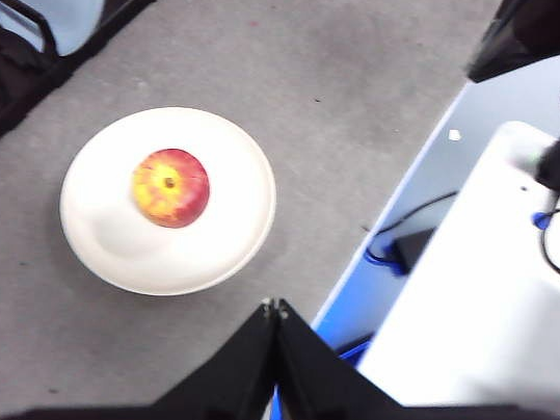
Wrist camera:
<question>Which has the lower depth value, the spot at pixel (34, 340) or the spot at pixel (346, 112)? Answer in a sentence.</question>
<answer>The closer one is the spot at pixel (34, 340).</answer>
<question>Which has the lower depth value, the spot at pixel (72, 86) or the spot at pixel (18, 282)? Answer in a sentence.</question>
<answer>The closer one is the spot at pixel (18, 282).</answer>
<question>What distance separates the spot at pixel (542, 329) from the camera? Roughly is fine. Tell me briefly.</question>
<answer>Depth: 43 centimetres.</answer>
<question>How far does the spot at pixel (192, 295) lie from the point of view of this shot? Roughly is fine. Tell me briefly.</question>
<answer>Maybe 44 centimetres.</answer>
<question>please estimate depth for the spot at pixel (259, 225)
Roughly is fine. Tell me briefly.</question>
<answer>Around 46 centimetres.</answer>
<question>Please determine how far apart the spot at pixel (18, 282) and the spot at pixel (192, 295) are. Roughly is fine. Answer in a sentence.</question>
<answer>My estimate is 16 centimetres.</answer>
